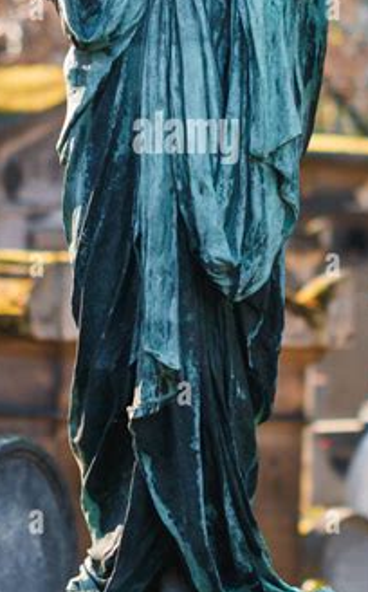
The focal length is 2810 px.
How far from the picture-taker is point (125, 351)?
284 inches

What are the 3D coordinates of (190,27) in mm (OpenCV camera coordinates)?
(16, -688, 7213)

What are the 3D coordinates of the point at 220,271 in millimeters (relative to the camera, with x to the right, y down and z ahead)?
(93, -61, 7097)

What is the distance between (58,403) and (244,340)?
885 cm

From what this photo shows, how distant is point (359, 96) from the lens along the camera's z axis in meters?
46.3

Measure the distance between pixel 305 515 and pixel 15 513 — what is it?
8922 millimetres

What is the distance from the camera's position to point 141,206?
715cm

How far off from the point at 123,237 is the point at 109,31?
0.53m

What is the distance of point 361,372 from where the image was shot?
1130 inches

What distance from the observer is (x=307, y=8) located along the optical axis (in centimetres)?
735

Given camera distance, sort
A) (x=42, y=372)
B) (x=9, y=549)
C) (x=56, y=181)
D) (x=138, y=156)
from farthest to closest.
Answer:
(x=56, y=181)
(x=42, y=372)
(x=9, y=549)
(x=138, y=156)

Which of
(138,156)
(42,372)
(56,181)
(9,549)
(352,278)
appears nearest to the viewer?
(138,156)

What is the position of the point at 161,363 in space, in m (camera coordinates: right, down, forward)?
(-0.06, 0.17, 7.07)

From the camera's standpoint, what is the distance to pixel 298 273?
985 inches

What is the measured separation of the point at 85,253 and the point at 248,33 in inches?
27.6

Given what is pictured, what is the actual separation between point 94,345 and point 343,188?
20487mm

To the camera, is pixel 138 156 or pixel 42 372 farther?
pixel 42 372

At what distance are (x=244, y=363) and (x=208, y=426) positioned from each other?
0.20m

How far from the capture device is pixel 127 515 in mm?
7172

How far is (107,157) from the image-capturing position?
720cm

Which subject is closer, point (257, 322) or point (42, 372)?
point (257, 322)

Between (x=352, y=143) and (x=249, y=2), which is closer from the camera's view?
(x=249, y=2)

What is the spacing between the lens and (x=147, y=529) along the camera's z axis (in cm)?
717
